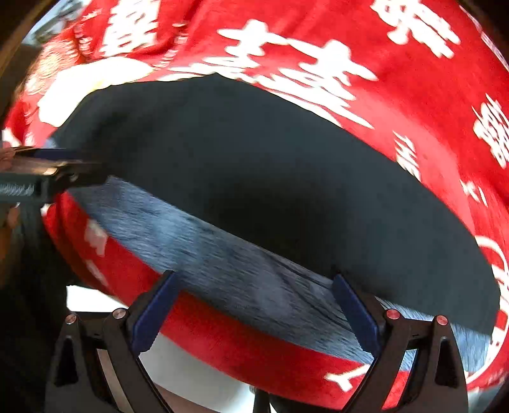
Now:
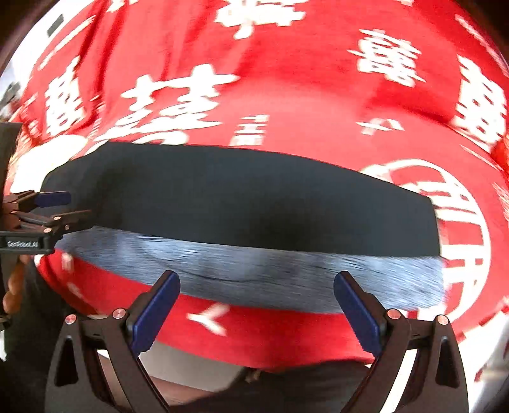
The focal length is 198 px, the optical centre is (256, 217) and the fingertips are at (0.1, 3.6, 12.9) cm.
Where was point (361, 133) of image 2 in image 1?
[463, 193]
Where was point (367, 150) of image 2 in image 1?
[469, 215]
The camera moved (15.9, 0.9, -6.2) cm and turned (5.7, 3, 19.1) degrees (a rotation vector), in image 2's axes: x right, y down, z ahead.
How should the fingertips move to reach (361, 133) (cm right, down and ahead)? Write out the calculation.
Same point in image 1: (463, 193)
Lens distortion: too large to triangulate
Depth by eye ≈ 25.6 cm
Right of the camera ≈ 16.3 cm
Down from the camera ≈ -13.0 cm
Offset = (right, down, depth) − fingertips = (16.3, -13.0, 25.6) − (0.1, 3.6, 12.9) = (16.2, -16.6, 12.7) cm
If I closed now, would that point be between the fingertips? no
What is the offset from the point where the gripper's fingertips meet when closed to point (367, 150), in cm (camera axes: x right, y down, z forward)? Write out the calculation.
Same point in image 1: (469, 215)
Lens distortion: too large to triangulate
Depth by eye ≈ 23.2 cm
Right of the camera ≈ 15.6 cm
Down from the camera ≈ -9.3 cm
Offset = (right, down, depth) − fingertips = (15.6, -9.3, 23.2) − (0.1, 3.6, 12.9) = (15.5, -12.9, 10.3) cm
If I closed now, would that point be between the fingertips? no
